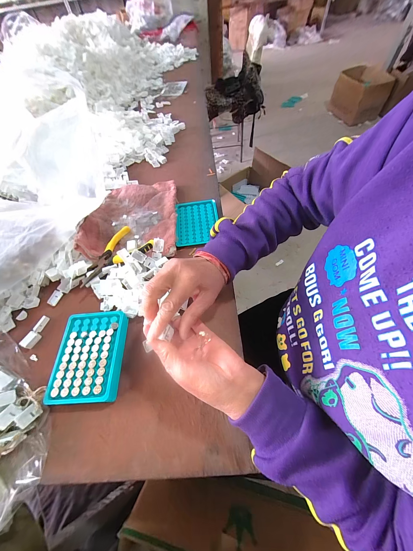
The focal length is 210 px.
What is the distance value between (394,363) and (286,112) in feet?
9.380

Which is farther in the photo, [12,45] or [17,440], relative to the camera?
[12,45]

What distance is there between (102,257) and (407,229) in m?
0.440

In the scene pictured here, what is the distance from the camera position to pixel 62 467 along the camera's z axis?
0.280 m

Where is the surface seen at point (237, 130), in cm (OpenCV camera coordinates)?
(30.5, -140.5, 207.7)

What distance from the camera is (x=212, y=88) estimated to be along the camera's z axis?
5.183 feet

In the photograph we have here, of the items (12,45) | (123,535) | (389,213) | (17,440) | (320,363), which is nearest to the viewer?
(389,213)

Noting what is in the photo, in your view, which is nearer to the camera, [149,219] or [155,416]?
[155,416]

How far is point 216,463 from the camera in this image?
0.265m

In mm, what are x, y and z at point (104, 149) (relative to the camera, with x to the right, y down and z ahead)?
(-298, -367, 623)

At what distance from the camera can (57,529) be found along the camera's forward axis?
0.526 m

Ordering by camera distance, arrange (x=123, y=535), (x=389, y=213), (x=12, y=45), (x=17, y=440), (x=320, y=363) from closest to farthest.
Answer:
1. (x=389, y=213)
2. (x=320, y=363)
3. (x=17, y=440)
4. (x=123, y=535)
5. (x=12, y=45)

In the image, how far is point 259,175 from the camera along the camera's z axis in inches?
60.27

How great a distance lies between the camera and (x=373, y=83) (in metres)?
1.896

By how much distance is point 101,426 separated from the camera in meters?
0.301

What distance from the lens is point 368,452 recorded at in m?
0.195

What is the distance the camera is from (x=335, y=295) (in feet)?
0.793

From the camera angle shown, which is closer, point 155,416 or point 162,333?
point 162,333

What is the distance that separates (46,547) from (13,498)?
0.582 ft

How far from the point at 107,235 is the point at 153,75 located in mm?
1009

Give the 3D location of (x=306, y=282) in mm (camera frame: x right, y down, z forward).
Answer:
(136, 10, 293)

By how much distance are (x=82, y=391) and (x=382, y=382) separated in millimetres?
349

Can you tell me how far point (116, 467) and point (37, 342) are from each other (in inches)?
9.48
